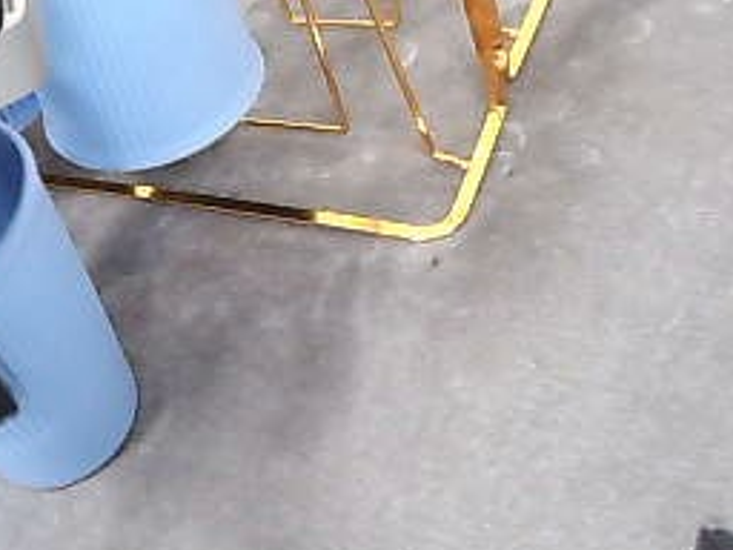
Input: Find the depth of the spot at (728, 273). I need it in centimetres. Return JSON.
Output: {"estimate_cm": 40.4}
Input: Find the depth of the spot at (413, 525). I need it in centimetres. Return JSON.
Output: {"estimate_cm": 37.9}
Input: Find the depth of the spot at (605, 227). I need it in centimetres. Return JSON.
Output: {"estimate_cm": 42.6}
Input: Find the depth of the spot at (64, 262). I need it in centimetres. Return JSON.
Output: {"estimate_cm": 35.9}
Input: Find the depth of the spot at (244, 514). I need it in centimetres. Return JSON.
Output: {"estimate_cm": 39.5}
